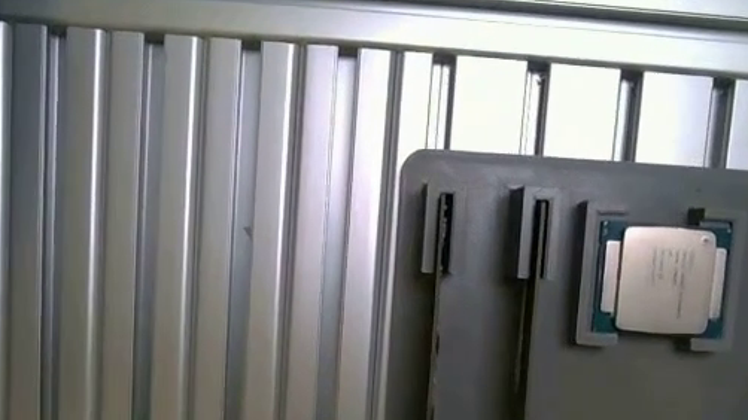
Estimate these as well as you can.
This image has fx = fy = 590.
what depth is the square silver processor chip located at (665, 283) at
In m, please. 0.231m
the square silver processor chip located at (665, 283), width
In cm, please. 3.8cm
